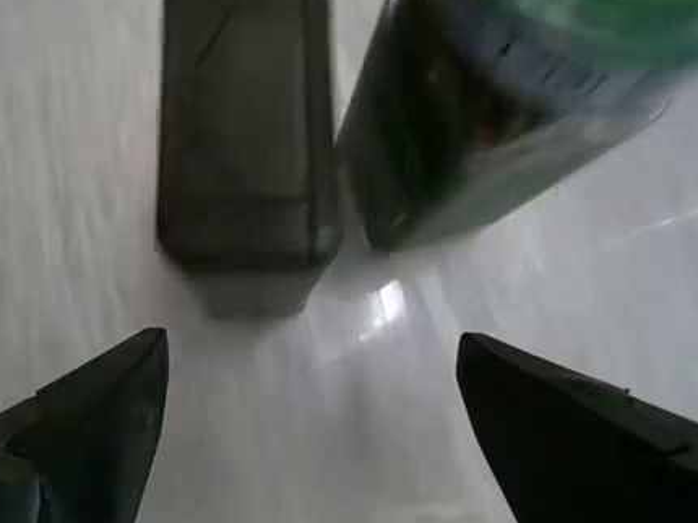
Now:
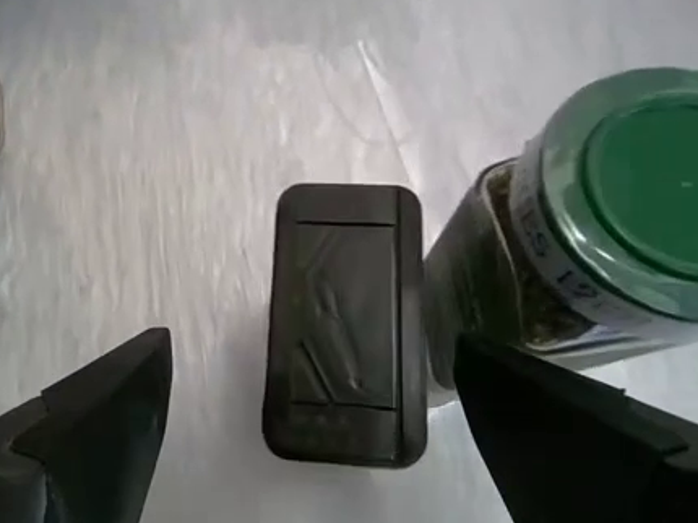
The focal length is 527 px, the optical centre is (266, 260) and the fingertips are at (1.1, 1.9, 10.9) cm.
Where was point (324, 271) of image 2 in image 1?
[219, 69]
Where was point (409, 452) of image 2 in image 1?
[322, 252]
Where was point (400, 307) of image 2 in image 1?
[309, 100]
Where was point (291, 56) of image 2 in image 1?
out of view
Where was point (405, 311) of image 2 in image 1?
[315, 102]
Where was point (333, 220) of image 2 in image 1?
[228, 16]
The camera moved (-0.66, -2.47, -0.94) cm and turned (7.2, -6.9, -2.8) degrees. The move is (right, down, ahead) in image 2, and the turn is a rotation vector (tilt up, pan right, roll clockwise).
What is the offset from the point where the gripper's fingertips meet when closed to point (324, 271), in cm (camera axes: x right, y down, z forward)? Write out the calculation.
Match in image 1: (219, 69)
Lens distortion: small
Corrected for the turn = (219, 69) rotated by (-7.2, 6.9, 2.8) degrees = (291, 141)
Shift in y = 141 − 271 = -130 px
Pixels from centre = 141 − 260 = -119 px
Depth = (focal length × move down − pixels from centre × move ahead) / shift = (527 × (-2.47) − (-119) × (-0.94)) / (-130) = (-1301.69 − 111.86) / (-130) = -1413.55 / (-130) = 10.9 cm
Right of the camera = (x − centre x) × depth / focal length = (324 − 266) × 10.9 / 527 = 1.2 cm
Down from the camera = (y − centre y) × depth / focal length = (271 − 260) × 10.9 / 527 = 0.2 cm
From the fingertips = (right, down, depth) − fingertips = (1.2, 0.2, 10.9) − (1.1, 1.9, 10.9) = (0.1, -1.7, 0.0) cm
If I closed now, would that point be between the fingertips? maybe
